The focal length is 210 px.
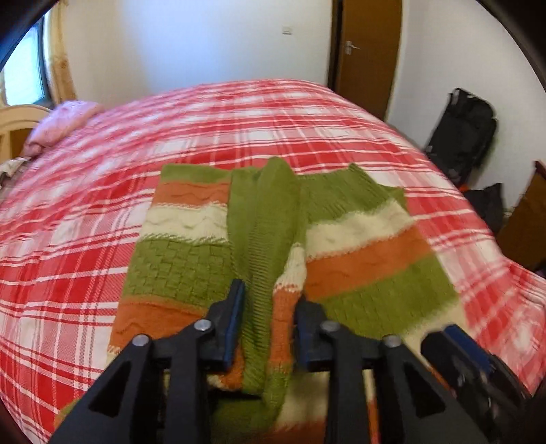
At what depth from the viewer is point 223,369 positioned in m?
0.065

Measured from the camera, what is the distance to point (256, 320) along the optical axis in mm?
101

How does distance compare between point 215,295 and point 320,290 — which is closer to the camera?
point 215,295

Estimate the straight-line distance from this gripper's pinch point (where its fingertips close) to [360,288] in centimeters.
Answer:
7.5

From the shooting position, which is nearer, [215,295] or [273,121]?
[215,295]

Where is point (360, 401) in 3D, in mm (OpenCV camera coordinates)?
(26, 47, 39)

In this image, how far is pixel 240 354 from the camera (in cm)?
8.9

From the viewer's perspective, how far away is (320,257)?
0.162 metres

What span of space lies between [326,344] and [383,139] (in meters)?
0.452

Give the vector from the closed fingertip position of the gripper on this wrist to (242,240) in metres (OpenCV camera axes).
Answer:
(-0.017, -0.030, 0.012)

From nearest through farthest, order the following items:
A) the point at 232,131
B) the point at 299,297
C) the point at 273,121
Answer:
the point at 299,297, the point at 232,131, the point at 273,121

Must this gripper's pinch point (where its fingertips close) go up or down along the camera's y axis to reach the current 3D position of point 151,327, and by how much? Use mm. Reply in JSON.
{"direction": "down", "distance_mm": 20}

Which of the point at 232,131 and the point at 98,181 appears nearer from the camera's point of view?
the point at 98,181

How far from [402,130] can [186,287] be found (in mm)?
2711

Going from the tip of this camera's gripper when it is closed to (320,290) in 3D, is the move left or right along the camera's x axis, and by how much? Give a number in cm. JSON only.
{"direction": "right", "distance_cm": 3.9}

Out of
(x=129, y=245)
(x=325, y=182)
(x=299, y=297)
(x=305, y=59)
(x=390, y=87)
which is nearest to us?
(x=299, y=297)

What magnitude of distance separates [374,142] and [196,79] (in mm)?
1918

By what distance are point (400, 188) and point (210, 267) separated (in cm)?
23.2

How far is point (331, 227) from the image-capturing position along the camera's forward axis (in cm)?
18.3

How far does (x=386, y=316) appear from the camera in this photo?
0.427ft

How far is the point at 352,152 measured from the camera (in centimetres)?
31.9

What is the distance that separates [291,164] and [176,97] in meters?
0.782

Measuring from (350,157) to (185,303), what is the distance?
1.027 feet

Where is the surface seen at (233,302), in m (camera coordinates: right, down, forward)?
(-0.016, 0.033, 0.093)

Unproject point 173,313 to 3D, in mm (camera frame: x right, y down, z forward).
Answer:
(-56, 48, 110)

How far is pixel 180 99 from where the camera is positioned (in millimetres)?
668

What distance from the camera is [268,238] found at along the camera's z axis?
4.95 inches
